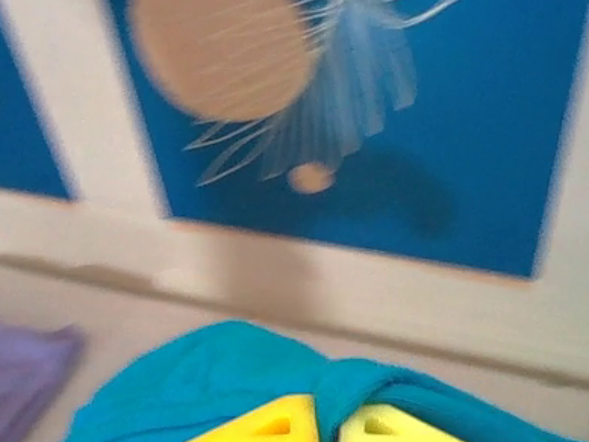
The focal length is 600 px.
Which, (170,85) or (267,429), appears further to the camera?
(170,85)

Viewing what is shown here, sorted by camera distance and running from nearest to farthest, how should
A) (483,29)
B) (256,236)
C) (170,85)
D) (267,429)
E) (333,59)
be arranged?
(267,429), (483,29), (333,59), (170,85), (256,236)

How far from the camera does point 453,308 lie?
63.1 centimetres

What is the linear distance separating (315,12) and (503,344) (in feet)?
1.31

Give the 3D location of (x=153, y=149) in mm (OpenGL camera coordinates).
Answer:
(-150, 77, -641)

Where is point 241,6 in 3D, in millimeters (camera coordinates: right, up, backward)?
(-44, 180, -500)

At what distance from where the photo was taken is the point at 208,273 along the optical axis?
74.2 centimetres

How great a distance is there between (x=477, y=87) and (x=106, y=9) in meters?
0.34

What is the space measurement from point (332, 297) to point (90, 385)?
29.5 cm

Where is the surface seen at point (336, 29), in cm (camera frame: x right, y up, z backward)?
(3.5, 15.6, -48.1)

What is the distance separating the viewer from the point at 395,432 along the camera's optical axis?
3.09 inches

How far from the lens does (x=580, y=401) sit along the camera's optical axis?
1.992 feet

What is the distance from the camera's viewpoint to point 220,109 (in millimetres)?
577

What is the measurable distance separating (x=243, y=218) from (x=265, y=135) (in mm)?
120

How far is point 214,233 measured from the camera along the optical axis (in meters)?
0.69

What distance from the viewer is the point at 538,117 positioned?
1.528ft

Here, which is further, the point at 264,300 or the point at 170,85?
the point at 264,300

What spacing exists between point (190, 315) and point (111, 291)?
126mm

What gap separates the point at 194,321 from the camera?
75.0cm

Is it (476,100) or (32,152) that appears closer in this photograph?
(476,100)

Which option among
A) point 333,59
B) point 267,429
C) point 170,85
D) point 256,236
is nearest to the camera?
point 267,429

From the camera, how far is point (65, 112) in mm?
654

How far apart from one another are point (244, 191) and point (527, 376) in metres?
0.37
